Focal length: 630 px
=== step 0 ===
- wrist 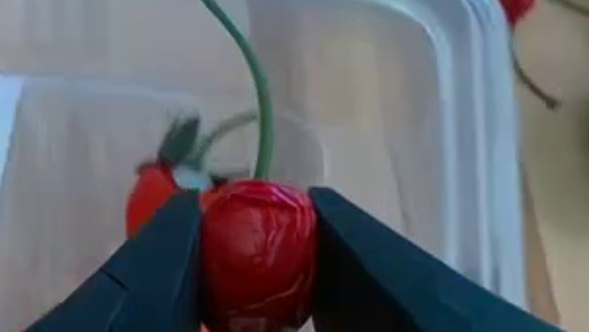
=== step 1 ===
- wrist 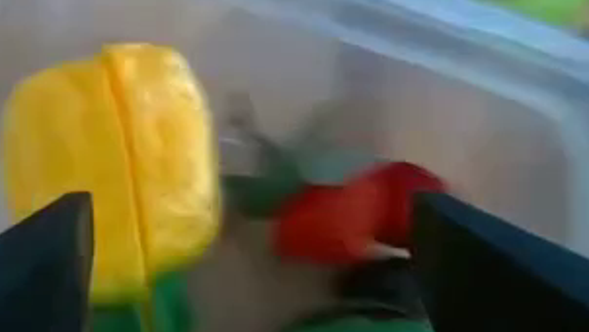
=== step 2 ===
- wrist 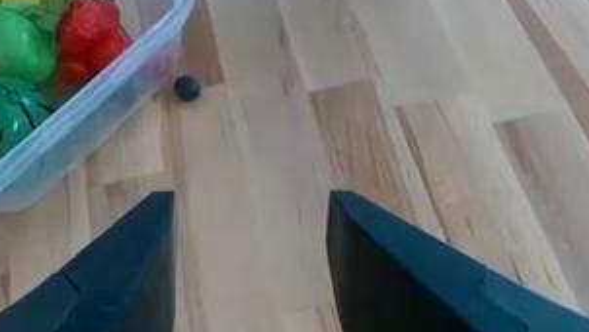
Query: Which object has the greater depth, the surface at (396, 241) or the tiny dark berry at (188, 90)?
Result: tiny dark berry at (188, 90)
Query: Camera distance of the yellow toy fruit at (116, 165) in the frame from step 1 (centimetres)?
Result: 12.8
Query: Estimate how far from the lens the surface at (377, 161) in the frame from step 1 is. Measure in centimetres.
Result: 19.6
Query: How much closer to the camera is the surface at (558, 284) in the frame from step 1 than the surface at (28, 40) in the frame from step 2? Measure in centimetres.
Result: 25.6
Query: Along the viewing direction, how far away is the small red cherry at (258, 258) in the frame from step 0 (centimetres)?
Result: 8.9
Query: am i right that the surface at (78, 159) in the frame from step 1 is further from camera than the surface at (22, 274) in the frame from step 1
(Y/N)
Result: Y
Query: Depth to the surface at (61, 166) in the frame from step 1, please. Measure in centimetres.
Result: 12.7
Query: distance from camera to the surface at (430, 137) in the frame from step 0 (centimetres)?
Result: 22.7
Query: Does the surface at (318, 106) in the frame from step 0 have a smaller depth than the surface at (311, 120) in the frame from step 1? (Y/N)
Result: N
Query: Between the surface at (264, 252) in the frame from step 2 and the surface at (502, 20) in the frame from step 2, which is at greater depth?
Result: surface at (502, 20) in the frame from step 2
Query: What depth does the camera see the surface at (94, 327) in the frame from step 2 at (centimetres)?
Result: 6.2
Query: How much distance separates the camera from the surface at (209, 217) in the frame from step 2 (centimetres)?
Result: 34.0
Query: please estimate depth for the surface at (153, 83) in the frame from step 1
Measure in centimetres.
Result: 13.3
